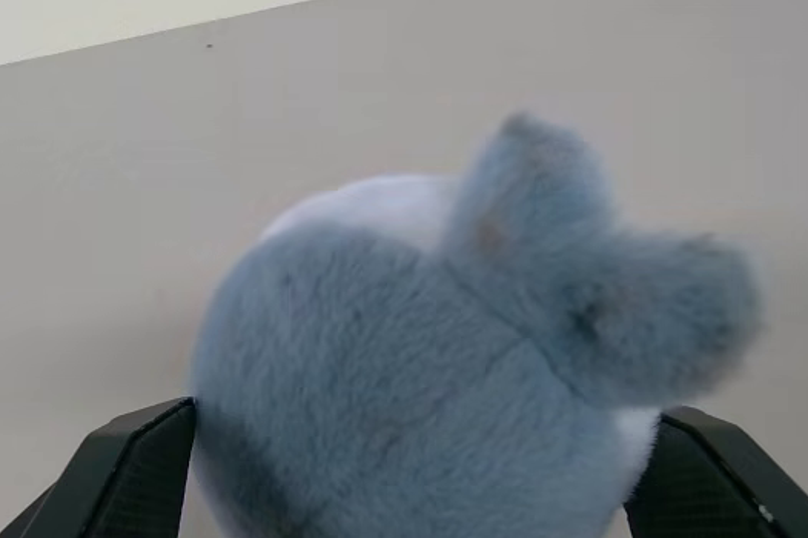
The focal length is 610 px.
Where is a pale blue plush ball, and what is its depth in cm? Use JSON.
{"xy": [444, 408], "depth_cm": 7.7}
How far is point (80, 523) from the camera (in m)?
0.065
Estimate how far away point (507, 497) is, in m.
0.077
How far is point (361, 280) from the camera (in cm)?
8.1
